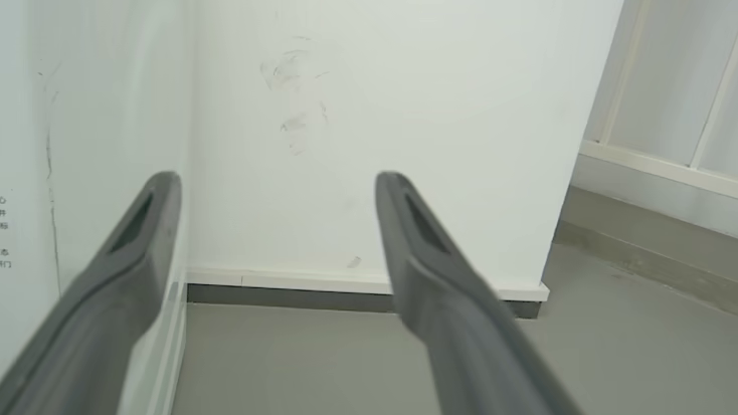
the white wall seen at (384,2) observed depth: 80.3 centimetres
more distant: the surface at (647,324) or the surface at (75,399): the surface at (647,324)
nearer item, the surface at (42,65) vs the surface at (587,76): the surface at (42,65)
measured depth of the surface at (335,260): 98.9 centimetres
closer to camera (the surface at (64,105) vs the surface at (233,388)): the surface at (64,105)
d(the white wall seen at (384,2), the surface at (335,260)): 48.6 centimetres
